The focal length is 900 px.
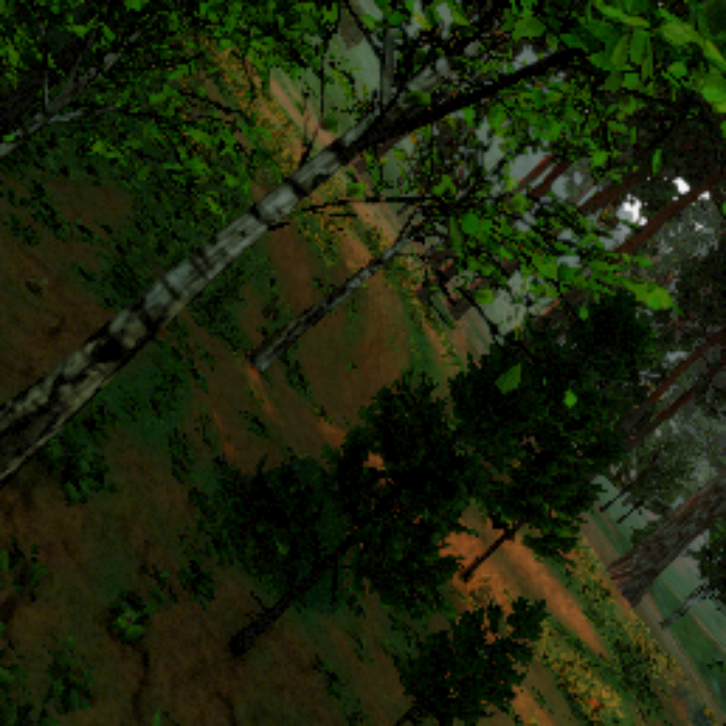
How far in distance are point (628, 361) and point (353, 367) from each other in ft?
41.3

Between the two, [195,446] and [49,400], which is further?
[195,446]

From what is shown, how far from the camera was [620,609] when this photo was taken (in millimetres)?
36146

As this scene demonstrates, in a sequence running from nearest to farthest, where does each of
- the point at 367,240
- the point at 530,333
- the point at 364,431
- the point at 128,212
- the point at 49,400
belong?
1. the point at 49,400
2. the point at 364,431
3. the point at 530,333
4. the point at 128,212
5. the point at 367,240

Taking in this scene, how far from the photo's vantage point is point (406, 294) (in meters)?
36.2

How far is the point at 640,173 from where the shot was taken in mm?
45588

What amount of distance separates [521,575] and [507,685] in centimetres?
1736

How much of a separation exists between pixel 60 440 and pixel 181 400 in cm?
401

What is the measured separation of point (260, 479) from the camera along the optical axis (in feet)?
45.1

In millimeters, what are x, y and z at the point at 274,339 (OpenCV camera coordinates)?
(-2158, -808, 24880)

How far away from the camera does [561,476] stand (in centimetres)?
2579

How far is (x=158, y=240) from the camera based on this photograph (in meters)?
23.1

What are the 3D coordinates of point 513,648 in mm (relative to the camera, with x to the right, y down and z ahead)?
(2566, 4516, 15120)

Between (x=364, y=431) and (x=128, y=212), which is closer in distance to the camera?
(x=364, y=431)

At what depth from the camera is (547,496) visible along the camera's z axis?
21.5 meters

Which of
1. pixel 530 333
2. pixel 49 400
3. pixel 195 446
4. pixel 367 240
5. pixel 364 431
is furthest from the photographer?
pixel 367 240

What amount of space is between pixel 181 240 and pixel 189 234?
1.76ft

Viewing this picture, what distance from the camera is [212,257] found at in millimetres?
11015

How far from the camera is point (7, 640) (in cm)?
1096

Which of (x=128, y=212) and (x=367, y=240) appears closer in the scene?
(x=128, y=212)

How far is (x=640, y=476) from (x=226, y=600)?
1680 inches

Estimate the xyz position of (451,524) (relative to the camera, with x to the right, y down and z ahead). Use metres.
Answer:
(1.52, 2.46, 14.63)

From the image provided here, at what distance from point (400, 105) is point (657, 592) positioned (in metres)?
48.7
